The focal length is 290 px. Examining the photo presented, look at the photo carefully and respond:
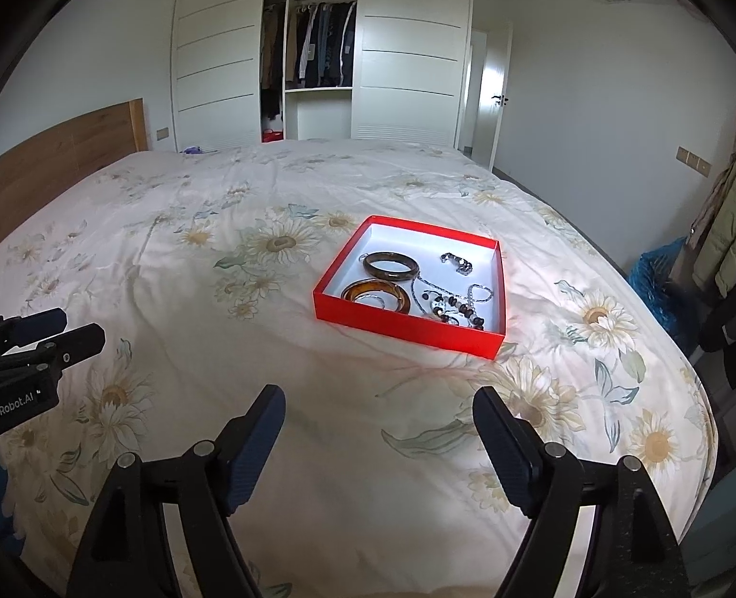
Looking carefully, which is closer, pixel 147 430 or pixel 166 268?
pixel 147 430

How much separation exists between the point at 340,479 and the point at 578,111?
8.420 ft

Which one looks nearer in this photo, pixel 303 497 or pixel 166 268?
pixel 303 497

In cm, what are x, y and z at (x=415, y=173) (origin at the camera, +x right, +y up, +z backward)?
(12.8, 35.0, -76.0)

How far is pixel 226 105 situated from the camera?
5.609 ft

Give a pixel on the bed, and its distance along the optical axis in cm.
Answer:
(229,359), 28.0 cm

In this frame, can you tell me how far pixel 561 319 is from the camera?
320 mm

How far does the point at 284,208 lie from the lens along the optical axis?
1.733 feet

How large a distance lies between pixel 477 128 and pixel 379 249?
3560 millimetres

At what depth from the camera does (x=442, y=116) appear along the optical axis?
73.88 inches

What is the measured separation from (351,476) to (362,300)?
20.9 cm

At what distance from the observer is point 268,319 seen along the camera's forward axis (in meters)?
0.325

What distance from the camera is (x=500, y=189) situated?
0.658m

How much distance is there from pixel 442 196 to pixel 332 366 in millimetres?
470

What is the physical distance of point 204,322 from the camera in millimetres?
320

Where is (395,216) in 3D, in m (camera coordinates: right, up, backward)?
(0.050, 0.151, -0.525)

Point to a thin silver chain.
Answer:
[479,292]

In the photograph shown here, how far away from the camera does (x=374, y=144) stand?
1.183 metres
